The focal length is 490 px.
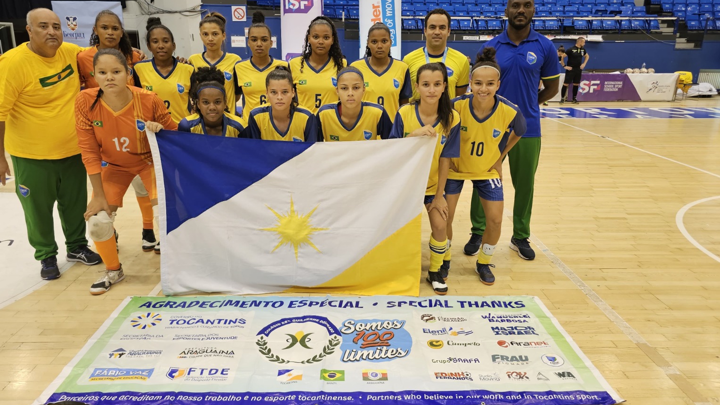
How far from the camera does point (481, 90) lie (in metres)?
3.27

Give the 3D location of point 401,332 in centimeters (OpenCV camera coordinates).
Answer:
(24, 74, 280)

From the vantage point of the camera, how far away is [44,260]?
3.59 meters

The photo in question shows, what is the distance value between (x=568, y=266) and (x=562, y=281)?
0.33 meters

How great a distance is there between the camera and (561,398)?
233 cm

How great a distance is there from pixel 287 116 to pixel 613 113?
456 inches

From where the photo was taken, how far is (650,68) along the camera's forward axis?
50.3 feet

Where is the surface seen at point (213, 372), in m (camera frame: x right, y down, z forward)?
(-0.74, 0.85, 2.46)

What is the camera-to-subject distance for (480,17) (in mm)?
16082

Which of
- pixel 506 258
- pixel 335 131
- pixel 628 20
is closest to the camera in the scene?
pixel 335 131

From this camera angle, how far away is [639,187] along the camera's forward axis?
6.06 meters

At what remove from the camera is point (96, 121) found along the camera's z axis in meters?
3.24

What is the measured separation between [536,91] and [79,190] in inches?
142

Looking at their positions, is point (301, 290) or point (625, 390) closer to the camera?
point (625, 390)

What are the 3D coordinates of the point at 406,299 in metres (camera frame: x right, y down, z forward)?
(0.30, 0.63, 3.20)

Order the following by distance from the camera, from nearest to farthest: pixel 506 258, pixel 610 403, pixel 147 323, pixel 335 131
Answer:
pixel 610 403, pixel 147 323, pixel 335 131, pixel 506 258

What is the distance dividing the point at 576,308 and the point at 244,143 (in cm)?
240

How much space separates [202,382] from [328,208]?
1.29 m

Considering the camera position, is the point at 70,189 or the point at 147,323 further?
the point at 70,189

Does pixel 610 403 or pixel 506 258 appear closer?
pixel 610 403

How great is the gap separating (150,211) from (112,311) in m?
1.17

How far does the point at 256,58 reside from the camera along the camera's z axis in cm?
408

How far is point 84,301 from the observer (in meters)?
3.24
